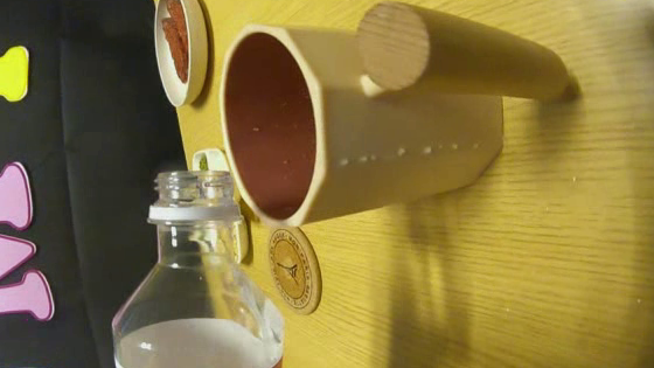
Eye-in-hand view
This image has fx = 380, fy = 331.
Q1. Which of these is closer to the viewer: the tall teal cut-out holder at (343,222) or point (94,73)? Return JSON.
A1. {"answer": null}

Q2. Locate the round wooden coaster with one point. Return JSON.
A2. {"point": [293, 269]}

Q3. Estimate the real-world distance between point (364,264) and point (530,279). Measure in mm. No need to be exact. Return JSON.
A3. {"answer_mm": 115}

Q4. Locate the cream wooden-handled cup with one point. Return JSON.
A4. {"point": [348, 130]}

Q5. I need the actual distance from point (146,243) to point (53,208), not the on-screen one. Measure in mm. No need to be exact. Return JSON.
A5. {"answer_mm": 201}

